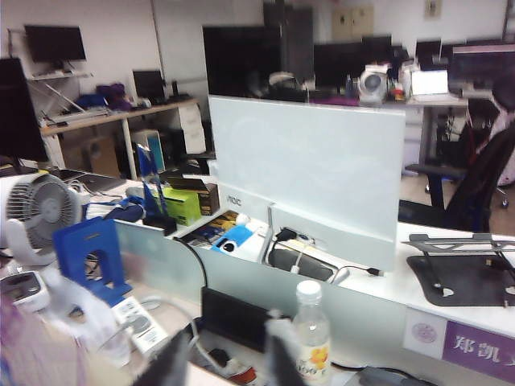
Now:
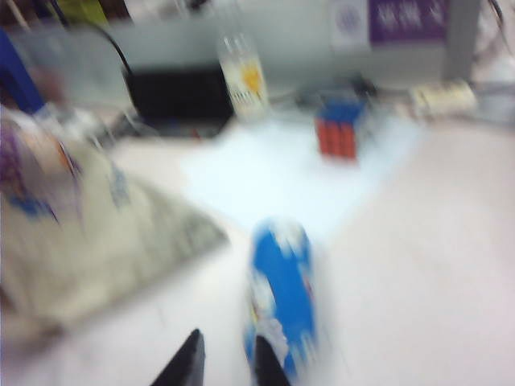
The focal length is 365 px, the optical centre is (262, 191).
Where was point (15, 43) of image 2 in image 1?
[119, 229]
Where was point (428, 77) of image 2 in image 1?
out of view
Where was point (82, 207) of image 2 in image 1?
out of view
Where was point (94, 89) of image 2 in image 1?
[171, 284]
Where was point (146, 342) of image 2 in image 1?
out of view
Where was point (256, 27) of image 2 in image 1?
[333, 302]
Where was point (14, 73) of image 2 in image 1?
[109, 254]
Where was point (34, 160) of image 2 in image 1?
out of view
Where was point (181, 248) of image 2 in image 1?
out of view
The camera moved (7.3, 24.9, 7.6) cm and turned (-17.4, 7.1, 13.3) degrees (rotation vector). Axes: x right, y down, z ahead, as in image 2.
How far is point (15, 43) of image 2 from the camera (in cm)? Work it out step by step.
In image 1: (119, 229)
Lens distortion: small
With the camera's turn undone = (119, 229) rotated by (17.4, -7.1, -13.3) degrees = (64, 157)
Parallax in y = 157 - 43 = 114 px
Pixels from centre = 157 - 191 = -34 px
Depth = (focal length * move down - pixels from centre * move ahead) / parallax = (365 * 24.9 - (-34) * 7.6) / 114 = (9088.5 - (-258.4)) / 114 = 9346.9 / 114 = 82.0 cm
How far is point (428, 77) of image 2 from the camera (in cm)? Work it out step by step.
In image 1: out of view, so can't triangulate
Depth ≈ 59.0 cm
